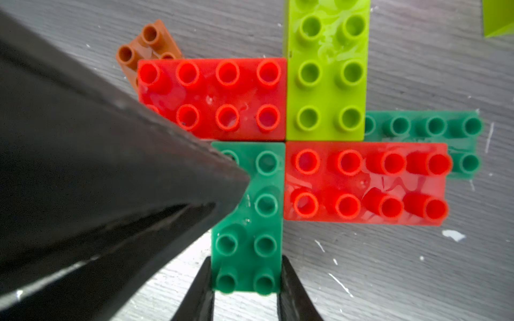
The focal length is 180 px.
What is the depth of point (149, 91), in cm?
7.3
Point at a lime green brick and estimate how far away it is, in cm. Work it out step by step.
Pixel: (327, 26)
Edges: (288, 69), (366, 70)
Apparent size = sqrt((366 - 288)**2 + (70 - 69)**2) = 78 px
Physical size ~ 2.9 cm
Depth = focal length * physical size / apparent size = 180 * 2.9 / 78 = 6.7 cm
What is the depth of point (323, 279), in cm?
11.4
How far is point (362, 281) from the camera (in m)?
0.112
